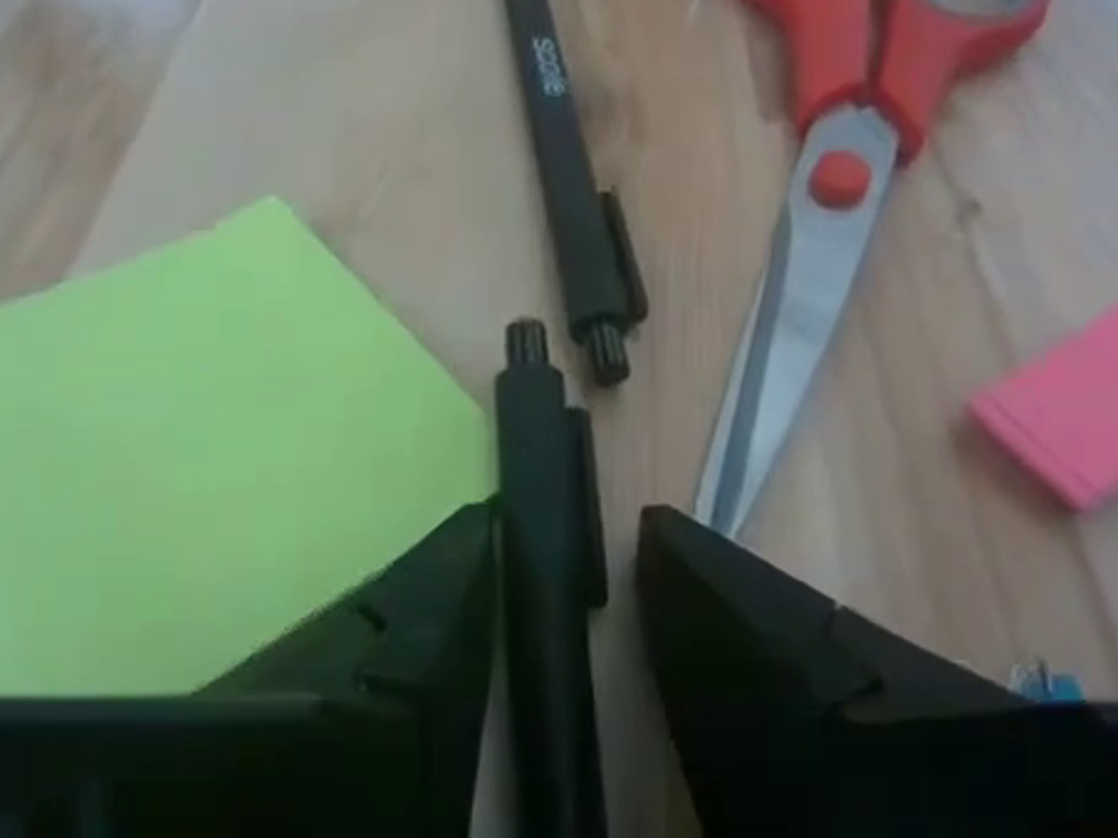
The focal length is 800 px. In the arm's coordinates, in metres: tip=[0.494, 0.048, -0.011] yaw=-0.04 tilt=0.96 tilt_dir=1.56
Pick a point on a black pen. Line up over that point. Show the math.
Black pen: at (545, 517)
Going straight down, the gripper lands at: (574, 534)
Gap right in the image ≈ -0.004 m
Gap up in the image ≈ 0.000 m
Image right, in the arm's axes = (cos(yaw), sin(yaw)) = (cos(-0.04), sin(-0.04)) = (0.999, -0.040)
Image up, in the arm's axes = (-sin(yaw), cos(yaw)) = (0.040, 0.999)
Move = gap right × image right + gap up × image up = -0.004 × (0.999, -0.040) + 0.000 × (0.040, 0.999) = (-0.004, 0.000) m
Goal = tip + move = (0.494, 0.048) + (-0.004, 0.000) = (0.490, 0.048) m
Distance to move = √((-0.004)² + 0.000²) = 0.004 m
Already lined up (within 0.02 m)? 0.004 < 0.02, so yes
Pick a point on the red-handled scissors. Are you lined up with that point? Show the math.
Red-handled scissors: at (864, 149)
Going straight down, the gripper lands at: (574, 534)
Gap right in the image ≈ 0.057 m
Gap up in the image ≈ 0.075 m
Image right, in the arm's axes = (cos(yaw), sin(yaw)) = (cos(-0.04), sin(-0.04)) = (0.999, -0.040)
Image up, in the arm's axes = (-sin(yaw), cos(yaw)) = (0.040, 0.999)
Move = gap right × image right + gap up × image up = 0.057 × (0.999, -0.040) + 0.075 × (0.040, 0.999) = (0.060, 0.073) m
Goal = tip + move = (0.494, 0.048) + (0.060, 0.073) = (0.554, 0.121) m
Distance to move = √(0.060² + 0.073²) = 0.094 m
Lined up (within 0.02 m)? 0.094 ≥ 0.02, so no
